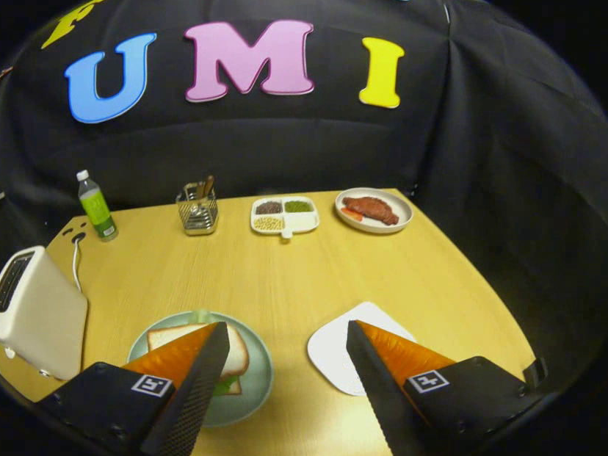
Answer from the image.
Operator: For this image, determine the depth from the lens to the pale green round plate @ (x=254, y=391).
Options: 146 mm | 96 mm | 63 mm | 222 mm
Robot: 222 mm
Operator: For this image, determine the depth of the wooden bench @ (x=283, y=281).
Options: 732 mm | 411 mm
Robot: 411 mm
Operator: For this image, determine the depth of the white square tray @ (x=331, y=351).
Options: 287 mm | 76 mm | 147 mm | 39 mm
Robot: 287 mm
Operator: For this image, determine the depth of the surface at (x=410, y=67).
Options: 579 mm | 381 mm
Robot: 579 mm
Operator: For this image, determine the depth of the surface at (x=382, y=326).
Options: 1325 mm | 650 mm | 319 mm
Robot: 319 mm
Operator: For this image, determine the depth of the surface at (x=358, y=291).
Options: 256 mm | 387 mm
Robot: 387 mm
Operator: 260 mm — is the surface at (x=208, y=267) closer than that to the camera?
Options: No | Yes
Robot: No
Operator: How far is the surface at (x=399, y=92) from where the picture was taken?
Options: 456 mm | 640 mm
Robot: 640 mm
